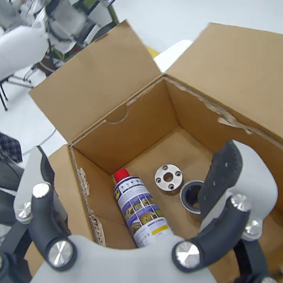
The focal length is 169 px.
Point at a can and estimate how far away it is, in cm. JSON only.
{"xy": [141, 209], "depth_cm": 28.5}
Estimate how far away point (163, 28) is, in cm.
201.6
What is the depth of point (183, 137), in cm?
39.6
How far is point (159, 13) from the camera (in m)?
2.337
